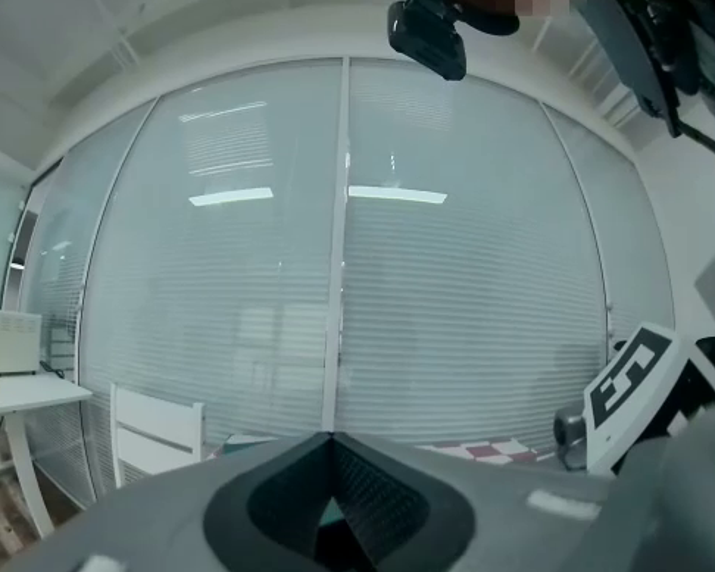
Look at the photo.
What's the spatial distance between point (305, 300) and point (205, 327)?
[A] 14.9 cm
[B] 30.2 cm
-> [B]
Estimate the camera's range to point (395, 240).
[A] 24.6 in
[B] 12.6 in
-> [A]
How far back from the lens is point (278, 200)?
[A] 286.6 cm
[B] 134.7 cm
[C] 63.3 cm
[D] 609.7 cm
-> [C]
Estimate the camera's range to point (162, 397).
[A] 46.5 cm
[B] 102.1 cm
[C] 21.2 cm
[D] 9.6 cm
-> [A]
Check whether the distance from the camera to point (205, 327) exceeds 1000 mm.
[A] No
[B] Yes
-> [A]
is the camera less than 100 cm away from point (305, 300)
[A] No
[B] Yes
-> [B]
